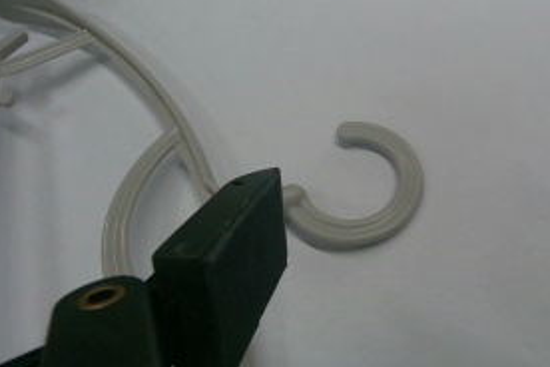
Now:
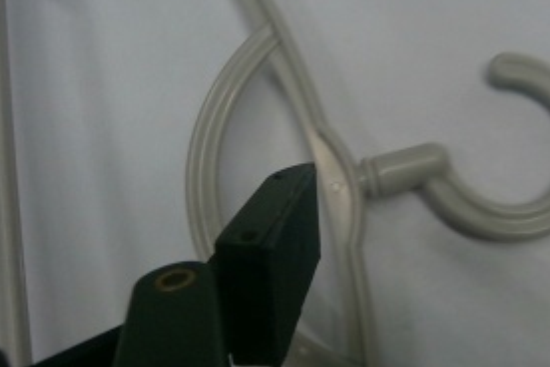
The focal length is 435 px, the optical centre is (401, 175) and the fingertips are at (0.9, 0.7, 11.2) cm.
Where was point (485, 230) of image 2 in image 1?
[335, 240]
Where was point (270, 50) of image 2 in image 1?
[175, 142]
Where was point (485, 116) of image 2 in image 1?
[335, 165]
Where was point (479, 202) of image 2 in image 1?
[331, 221]
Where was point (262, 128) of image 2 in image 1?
[171, 199]
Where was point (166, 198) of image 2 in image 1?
[88, 262]
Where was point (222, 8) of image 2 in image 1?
[144, 122]
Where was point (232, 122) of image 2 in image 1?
[146, 197]
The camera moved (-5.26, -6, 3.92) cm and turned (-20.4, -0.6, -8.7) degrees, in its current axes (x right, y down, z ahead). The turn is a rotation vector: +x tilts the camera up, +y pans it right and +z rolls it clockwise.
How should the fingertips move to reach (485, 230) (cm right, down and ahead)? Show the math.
Same point in image 1: (335, 240)
Lens distortion: small
Without the rotation = (335, 240) rotated by (20.4, 0.6, 8.7) degrees = (342, 73)
Shift in y = 73 - 230 = -157 px
Pixels from centre = 73 - 175 = -102 px
Depth = (focal length * move down - pixels from centre * move ahead) / shift = (435 * (-6) - (-102) * 3.92) / (-157) = (-2610 - (-399.84)) / (-157) = -2210.16 / (-157) = 14.1 cm
Right of the camera = (x - centre x) * depth / focal length = (485 - 401) * 14.1 / 435 = 2.7 cm
Down from the camera = (y - centre y) * depth / focal length = (230 - 175) * 14.1 / 435 = 1.8 cm
From the fingertips = (right, down, depth) - fingertips = (2.7, 1.8, 14.1) - (0.9, 0.7, 11.2) = (1.8, 1.1, 2.9) cm
Would the fingertips close on that exact spot? no
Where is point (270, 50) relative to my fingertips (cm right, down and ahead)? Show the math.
Same point in image 1: (175, 142)
Lens distortion: small
Without the rotation = (175, 142) rotated by (20.4, 0.6, 8.7) degrees = (177, -63)
Shift in y = -63 - 50 = -113 px
Pixels from centre = -63 - 175 = -238 px
Depth = (focal length * move down - pixels from centre * move ahead) / shift = (435 * (-6) - (-238) * 3.92) / (-113) = (-2610 - (-932.96)) / (-113) = -1677.04 / (-113) = 14.8 cm
Right of the camera = (x - centre x) * depth / focal length = (270 - 401) * 14.8 / 435 = -4.5 cm
Down from the camera = (y - centre y) * depth / focal length = (50 - 175) * 14.8 / 435 = -4.3 cm
From the fingertips = (right, down, depth) - fingertips = (-4.5, -4.3, 14.8) - (0.9, 0.7, 11.2) = (-5.4, -5.0, 3.6) cm
Would the fingertips close on that exact spot? no
